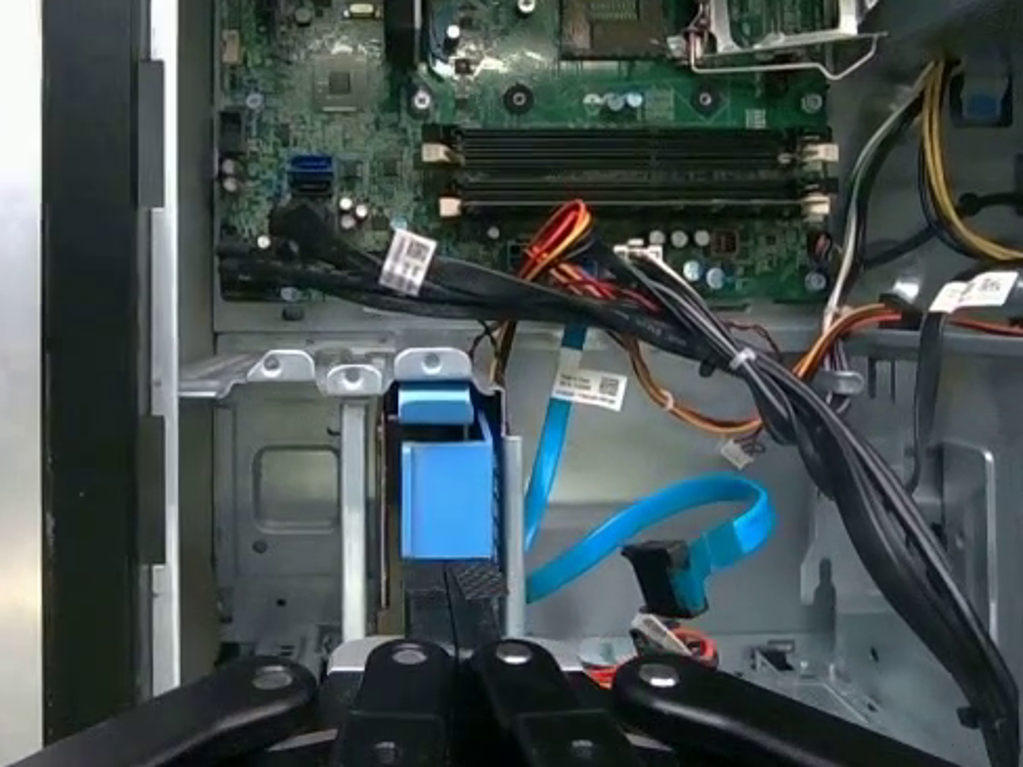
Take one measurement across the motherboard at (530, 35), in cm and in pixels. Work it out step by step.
True span ≈ 24.2 cm
Edges: (221, 35), (856, 35)
Span in the image = 856 - 221 = 635 px
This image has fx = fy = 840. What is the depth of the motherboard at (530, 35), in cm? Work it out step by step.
Distance = focal length · true span / span in the image = 840 · 24.2 / 635 = 32.0 cm
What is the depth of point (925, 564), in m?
0.231
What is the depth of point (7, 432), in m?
0.345
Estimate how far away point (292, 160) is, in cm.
32.4
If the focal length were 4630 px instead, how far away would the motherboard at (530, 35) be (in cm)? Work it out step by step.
Distance = focal length · true span / span in the image = 4630 · 24.2 / 635 = 176.5 cm
